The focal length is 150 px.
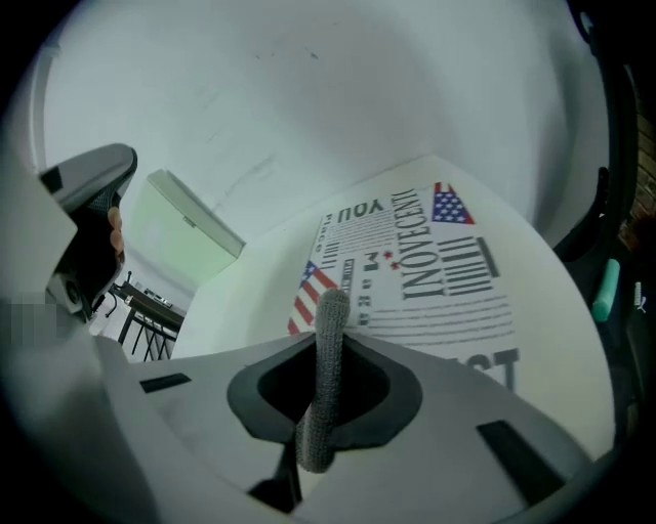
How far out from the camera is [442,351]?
0.234 ft

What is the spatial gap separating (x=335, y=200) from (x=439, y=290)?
0.278 m

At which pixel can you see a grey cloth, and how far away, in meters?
(323, 399), 0.076 meters

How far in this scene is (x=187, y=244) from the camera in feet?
1.151

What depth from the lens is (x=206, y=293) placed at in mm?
425

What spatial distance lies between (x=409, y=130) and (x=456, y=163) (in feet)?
0.448

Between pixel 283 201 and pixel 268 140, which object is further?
pixel 283 201

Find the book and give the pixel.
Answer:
(421,266)

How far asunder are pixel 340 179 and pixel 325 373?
33.1 cm

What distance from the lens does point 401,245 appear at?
13.1 cm

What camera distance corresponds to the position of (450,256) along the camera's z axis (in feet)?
0.331

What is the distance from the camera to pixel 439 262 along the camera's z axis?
0.340 feet

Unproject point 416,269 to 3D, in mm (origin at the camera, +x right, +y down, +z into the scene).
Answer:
(67, 7, 111)

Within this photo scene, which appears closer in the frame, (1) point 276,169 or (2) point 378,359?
(2) point 378,359

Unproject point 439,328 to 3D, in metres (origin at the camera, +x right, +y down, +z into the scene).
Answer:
(0.068, 0.042, 0.080)

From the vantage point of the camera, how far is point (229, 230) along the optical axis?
411 mm

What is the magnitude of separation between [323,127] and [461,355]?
34.9cm

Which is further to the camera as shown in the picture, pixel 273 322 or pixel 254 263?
pixel 254 263

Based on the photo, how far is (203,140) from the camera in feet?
0.736
